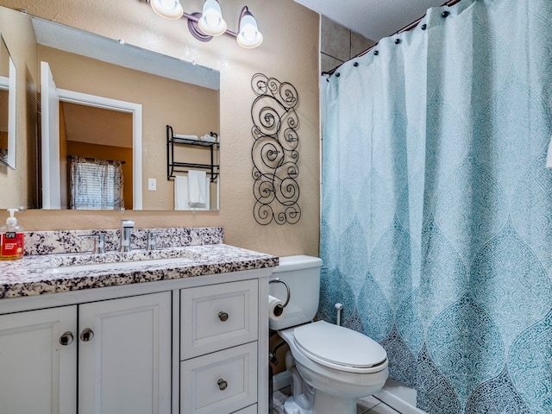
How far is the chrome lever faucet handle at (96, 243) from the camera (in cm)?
120.6
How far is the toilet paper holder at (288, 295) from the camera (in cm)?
133.0
